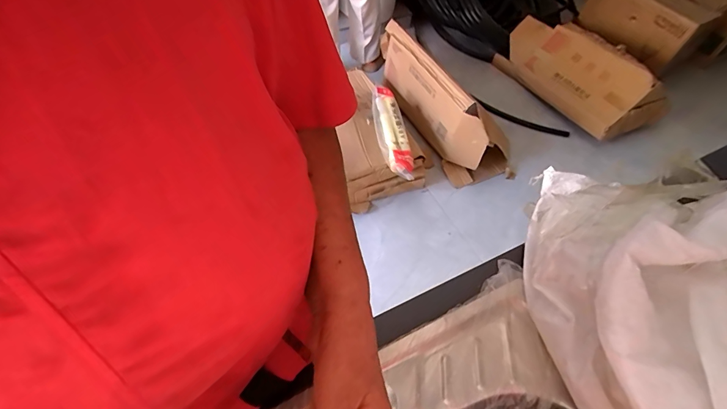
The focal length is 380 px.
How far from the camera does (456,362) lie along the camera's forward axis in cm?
40.4

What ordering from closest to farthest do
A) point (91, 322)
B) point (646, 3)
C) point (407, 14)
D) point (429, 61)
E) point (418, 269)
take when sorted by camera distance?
point (91, 322) → point (418, 269) → point (429, 61) → point (646, 3) → point (407, 14)

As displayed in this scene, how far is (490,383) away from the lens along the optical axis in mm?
393

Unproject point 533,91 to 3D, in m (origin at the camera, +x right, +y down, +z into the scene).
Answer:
(0.961, -0.640, 2.139)

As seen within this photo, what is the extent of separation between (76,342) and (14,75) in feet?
0.366

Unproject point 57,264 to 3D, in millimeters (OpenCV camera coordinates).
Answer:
(-123, 24, 152)

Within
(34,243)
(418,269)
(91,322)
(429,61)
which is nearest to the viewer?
(34,243)

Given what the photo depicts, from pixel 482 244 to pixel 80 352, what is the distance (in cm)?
144.5

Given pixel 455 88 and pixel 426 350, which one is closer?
pixel 426 350

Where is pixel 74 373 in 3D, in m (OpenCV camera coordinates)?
(-0.130, 0.076, 0.170)

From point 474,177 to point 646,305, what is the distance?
4.899 ft

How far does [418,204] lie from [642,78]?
3.823ft

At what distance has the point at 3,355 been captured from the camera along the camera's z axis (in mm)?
152

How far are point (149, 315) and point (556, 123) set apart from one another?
2203 millimetres

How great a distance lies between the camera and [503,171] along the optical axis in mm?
1737

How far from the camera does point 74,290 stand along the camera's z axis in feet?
0.524

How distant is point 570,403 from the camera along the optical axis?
38.6 centimetres

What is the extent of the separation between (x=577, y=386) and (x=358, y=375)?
0.793ft

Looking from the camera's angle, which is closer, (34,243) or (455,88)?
(34,243)

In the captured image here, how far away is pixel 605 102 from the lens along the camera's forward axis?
1859mm

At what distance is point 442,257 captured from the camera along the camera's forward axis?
1.469 m

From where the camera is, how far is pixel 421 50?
1.727 metres
